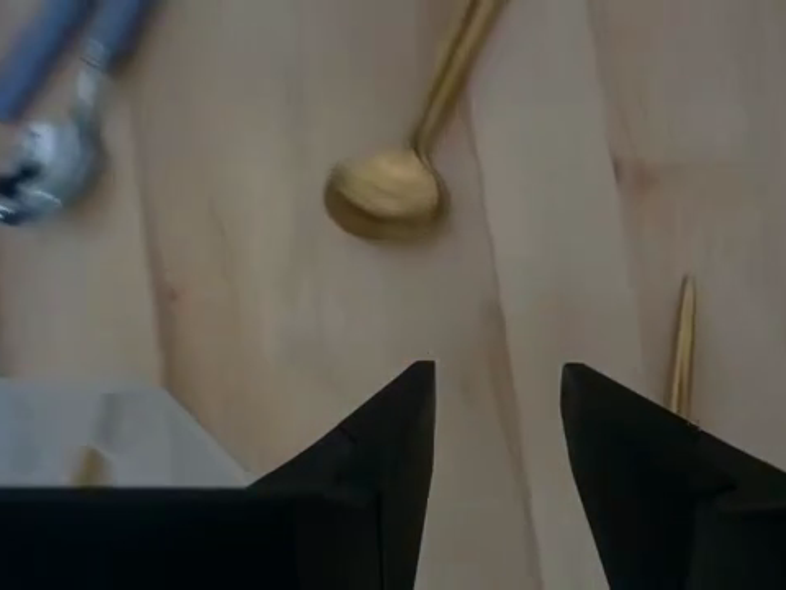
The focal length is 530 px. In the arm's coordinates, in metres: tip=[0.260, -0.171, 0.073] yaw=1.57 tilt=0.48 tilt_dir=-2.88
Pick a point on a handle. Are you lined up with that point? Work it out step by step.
Handle: at (18, 79)
Where the gripper would land: (516, 379)
Offset right in the picture ~ -0.204 m
Offset up in the picture ~ 0.123 m
Picture right, in the arm's axes = (cos(yaw), sin(yaw)) = (cos(1.57), sin(1.57)) = (0.001, 1.000)
Picture up, in the arm's axes = (-sin(yaw), cos(yaw)) = (-1.000, 0.001)
Move = offset right * picture right + offset up * picture up = -0.204 * (0.001, 1.000) + 0.123 * (-1.000, 0.001) = (-0.123, -0.204) m
Goal = tip + move = (0.260, -0.171) + (-0.123, -0.204) = (0.137, -0.375) m
Length of the move = sqrt((-0.123)**2 + (-0.204)**2) = 0.238 m
Lined up (within 0.02 m)? 0.238 >= 0.02, so no
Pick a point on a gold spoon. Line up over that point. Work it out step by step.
Gold spoon: at (385, 189)
Where the gripper would land: (516, 379)
Offset right in the picture ~ -0.042 m
Offset up in the picture ~ 0.064 m
Picture right, in the arm's axes = (cos(yaw), sin(yaw)) = (cos(1.57), sin(1.57)) = (0.001, 1.000)
Picture up, in the arm's axes = (-sin(yaw), cos(yaw)) = (-1.000, 0.001)
Move = offset right * picture right + offset up * picture up = -0.042 * (0.001, 1.000) + 0.064 * (-1.000, 0.001) = (-0.064, -0.042) m
Goal = tip + move = (0.260, -0.171) + (-0.064, -0.042) = (0.196, -0.213) m
Length of the move = sqrt((-0.064)**2 + (-0.042)**2) = 0.077 m
Lined up before moving (within 0.02 m)? 0.077 >= 0.02, so no
